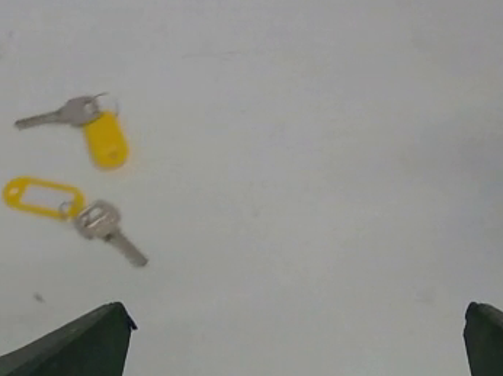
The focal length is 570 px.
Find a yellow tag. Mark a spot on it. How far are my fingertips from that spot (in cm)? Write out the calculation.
Where the fingertips would meet: pixel (294, 314), depth ≈ 14.9 cm
Yellow tag: pixel (22, 189), depth ≈ 34.3 cm
Forward = object depth - fingertip depth = 34.3 - 14.9 = 19.4 cm
Right of the fingertips ≈ -16.6 cm
Down from the fingertips ≈ -5.3 cm
Straight-line distance = √(forward² + right² + down²) = √(19.4² + (-16.6)² + (-5.3)²) = 26.1 cm
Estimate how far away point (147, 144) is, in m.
0.373
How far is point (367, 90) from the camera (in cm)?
42.6
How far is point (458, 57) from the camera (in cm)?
45.8
